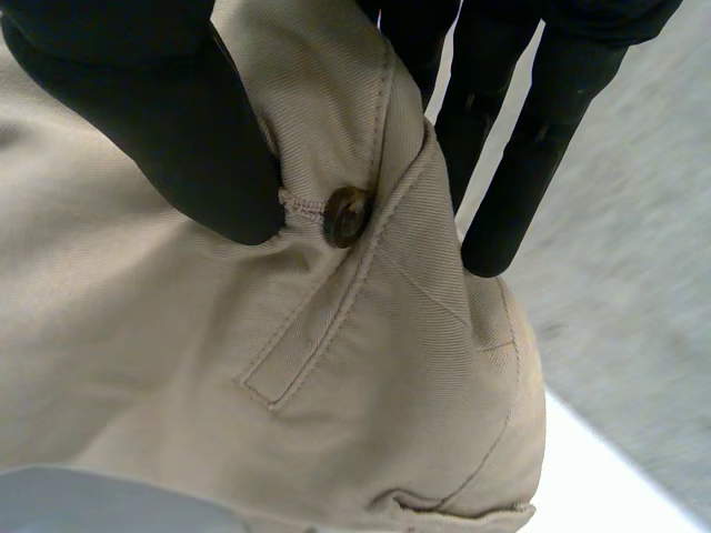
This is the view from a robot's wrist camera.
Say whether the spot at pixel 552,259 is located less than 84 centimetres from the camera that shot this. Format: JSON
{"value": true}

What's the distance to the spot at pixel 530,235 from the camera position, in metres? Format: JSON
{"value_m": 0.618}

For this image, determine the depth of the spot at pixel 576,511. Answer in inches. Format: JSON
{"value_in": 16.5}

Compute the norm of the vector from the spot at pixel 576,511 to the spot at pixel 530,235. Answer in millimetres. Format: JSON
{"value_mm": 344}

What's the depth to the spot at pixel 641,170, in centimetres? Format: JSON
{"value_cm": 53.4}

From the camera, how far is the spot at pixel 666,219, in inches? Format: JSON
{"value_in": 20.5}

